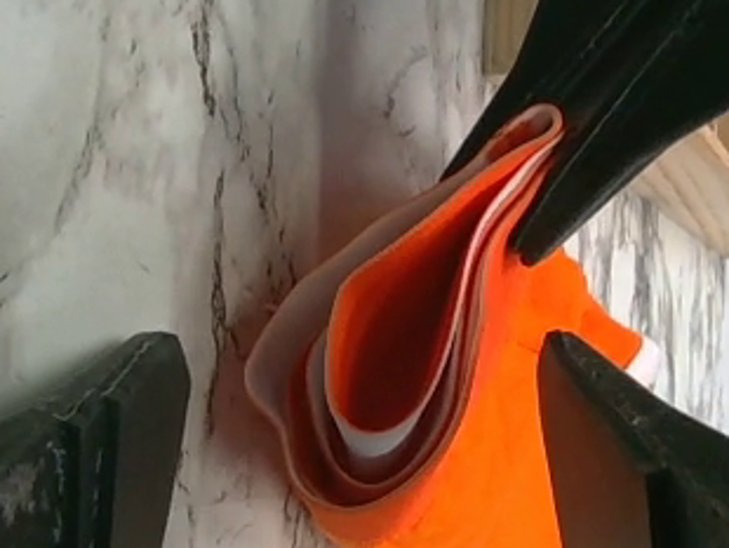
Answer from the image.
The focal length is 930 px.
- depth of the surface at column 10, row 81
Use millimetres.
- Roughly 131 mm
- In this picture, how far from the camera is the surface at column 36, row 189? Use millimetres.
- Roughly 135 mm
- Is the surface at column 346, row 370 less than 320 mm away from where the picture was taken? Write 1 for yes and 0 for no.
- 1
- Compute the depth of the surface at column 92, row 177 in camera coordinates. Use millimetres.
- Roughly 144 mm
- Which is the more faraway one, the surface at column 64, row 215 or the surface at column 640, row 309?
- The surface at column 640, row 309
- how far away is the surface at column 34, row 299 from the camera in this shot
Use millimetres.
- Roughly 135 mm
